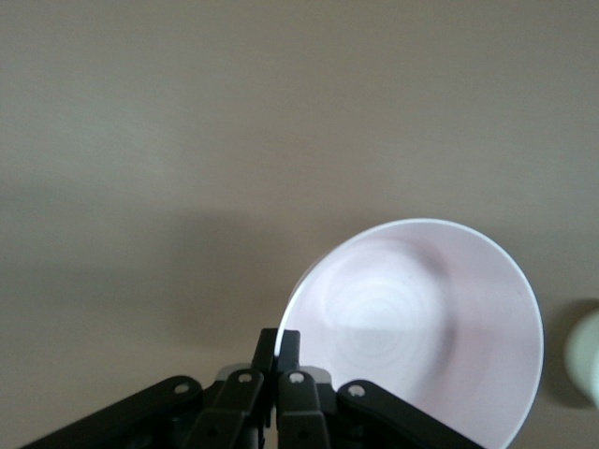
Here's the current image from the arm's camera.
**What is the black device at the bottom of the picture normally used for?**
It is used for gripping and holding objects.

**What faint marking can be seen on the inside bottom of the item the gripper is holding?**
Faint concentric rings

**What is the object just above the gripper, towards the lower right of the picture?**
It is a pale, whitish-pink bowl.

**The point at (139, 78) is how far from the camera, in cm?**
30.2 cm.

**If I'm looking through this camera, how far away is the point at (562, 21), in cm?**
33.2 cm.

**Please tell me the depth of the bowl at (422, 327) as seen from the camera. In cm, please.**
17.8 cm.

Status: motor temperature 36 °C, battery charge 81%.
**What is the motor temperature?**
The motor temperature is 36 °C.

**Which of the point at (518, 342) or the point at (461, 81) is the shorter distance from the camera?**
The point at (518, 342).

